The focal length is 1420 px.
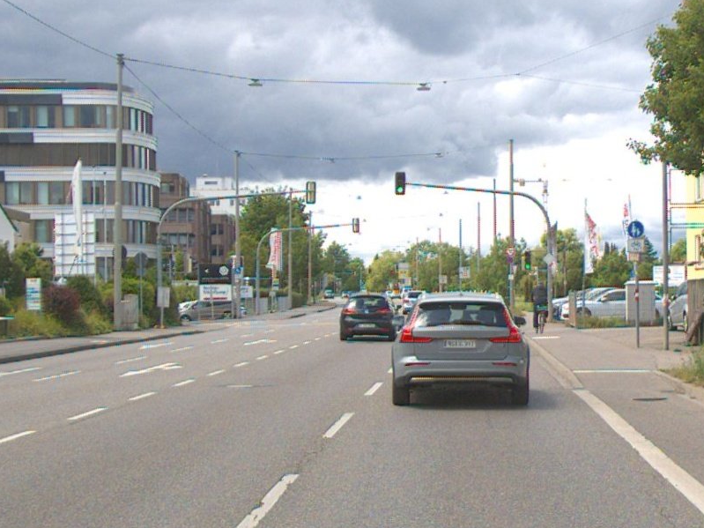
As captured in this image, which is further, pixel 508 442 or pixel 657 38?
pixel 657 38

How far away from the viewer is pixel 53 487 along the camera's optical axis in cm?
1087

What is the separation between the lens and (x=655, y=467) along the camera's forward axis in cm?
1208

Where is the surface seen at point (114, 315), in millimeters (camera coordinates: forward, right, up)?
(57442, -9366, -1946)

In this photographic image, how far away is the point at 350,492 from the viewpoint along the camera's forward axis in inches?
420

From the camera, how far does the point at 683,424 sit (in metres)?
15.8

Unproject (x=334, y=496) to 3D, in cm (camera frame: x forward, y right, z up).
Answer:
(1037, -12, -161)

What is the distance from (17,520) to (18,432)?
6067 millimetres

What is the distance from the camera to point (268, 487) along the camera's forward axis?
10.9 metres

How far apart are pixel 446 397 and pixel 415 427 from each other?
4.52 m

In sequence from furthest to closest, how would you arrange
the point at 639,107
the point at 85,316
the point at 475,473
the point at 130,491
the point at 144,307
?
the point at 144,307, the point at 85,316, the point at 639,107, the point at 475,473, the point at 130,491

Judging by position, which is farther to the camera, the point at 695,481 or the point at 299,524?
the point at 695,481

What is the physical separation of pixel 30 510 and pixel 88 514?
438mm

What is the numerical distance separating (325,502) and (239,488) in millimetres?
969

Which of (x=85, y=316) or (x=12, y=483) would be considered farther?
(x=85, y=316)

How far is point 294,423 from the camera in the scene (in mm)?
16392

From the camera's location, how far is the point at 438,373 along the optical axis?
17831 millimetres

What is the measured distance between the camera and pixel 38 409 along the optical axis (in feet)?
61.5

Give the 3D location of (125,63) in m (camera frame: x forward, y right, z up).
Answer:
(56.71, -8.77, 7.41)

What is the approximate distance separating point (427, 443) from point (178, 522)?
5.19m

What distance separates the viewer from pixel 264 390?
21.7 metres

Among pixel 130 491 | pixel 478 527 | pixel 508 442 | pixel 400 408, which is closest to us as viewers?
pixel 478 527

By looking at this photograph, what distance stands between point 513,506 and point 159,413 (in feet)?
28.0
